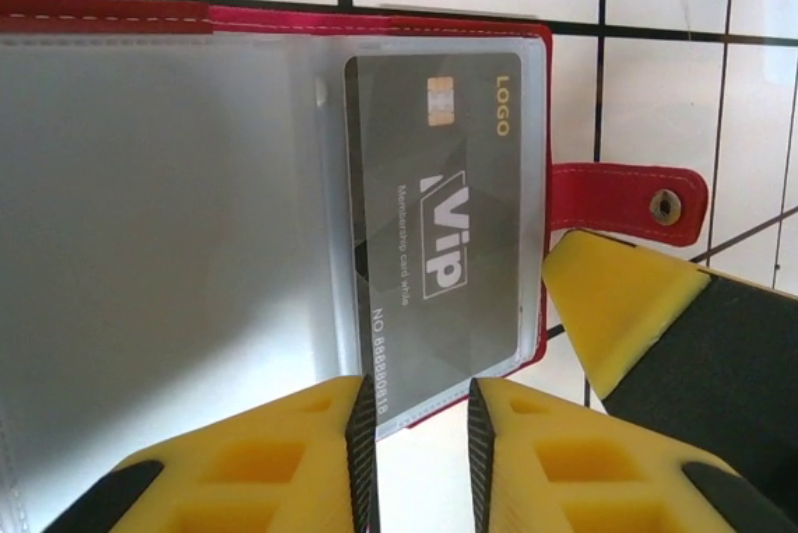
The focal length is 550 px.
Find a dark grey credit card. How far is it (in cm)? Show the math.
Pixel: (433, 119)
Opposite edges: (433, 54), (439, 391)
Size in pixels = √((439 - 433)² + (391 - 54)²) = 337 px
Real size ≈ 8.5 cm
Depth = focal length · real size / size in pixels = 550 · 8.5 / 337 = 13.9 cm
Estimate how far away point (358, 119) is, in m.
0.116
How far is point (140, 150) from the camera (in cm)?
9.3
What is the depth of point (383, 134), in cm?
12.1
